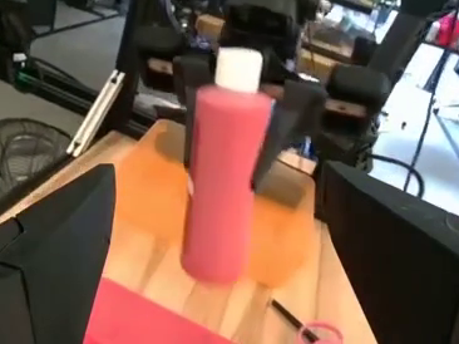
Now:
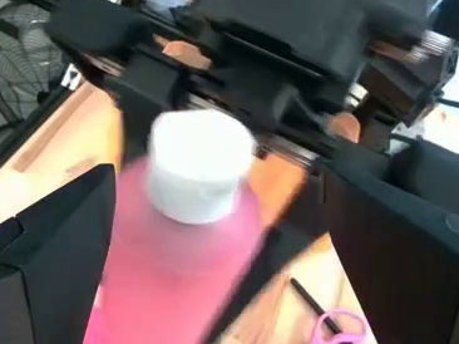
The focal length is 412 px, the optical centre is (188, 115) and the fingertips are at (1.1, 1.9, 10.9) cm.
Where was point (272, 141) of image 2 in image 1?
[262, 86]
